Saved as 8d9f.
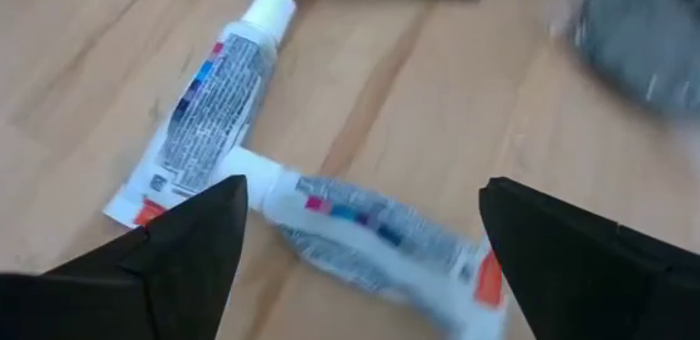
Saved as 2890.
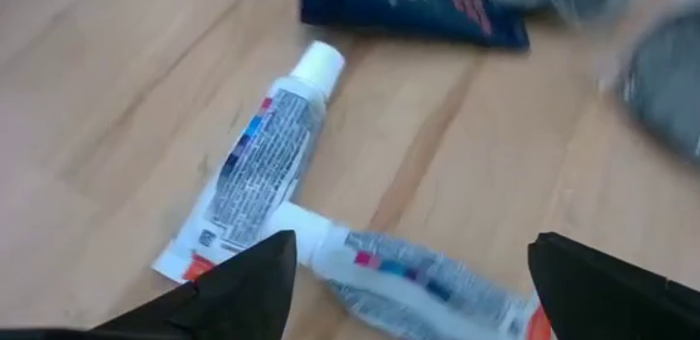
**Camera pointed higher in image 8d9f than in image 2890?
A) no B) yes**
A

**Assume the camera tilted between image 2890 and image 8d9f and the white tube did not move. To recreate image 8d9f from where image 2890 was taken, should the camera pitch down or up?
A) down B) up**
A

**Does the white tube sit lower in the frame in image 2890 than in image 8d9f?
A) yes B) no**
A

